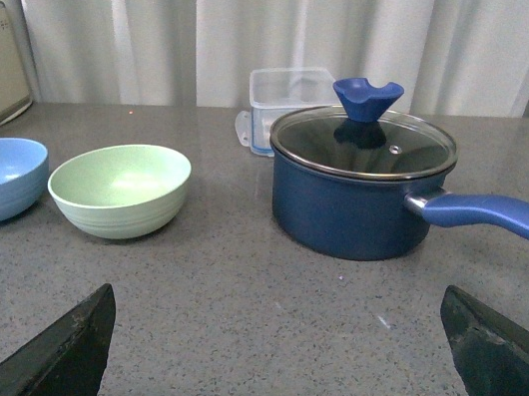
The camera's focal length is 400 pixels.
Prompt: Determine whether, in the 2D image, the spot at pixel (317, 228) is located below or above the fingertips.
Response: In the 2D image, the spot at pixel (317, 228) is above the fingertips.

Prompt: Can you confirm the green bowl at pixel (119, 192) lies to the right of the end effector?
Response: No.

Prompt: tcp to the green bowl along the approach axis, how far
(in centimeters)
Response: It's 30.3 centimetres.

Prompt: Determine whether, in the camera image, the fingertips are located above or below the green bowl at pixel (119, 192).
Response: In the camera image, the fingertips are below the green bowl at pixel (119, 192).

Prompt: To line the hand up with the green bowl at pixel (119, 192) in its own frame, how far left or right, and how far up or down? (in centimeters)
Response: Move the gripper 13.7 centimetres left and 13.2 centimetres down.

